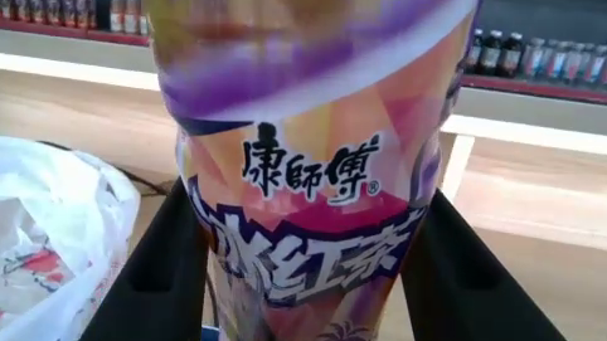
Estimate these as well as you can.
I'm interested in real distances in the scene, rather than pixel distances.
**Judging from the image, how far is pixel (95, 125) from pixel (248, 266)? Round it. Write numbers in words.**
Twenty-three inches.

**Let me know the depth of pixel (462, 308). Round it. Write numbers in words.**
Three inches.

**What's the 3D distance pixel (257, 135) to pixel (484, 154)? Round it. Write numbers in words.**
Twenty inches.

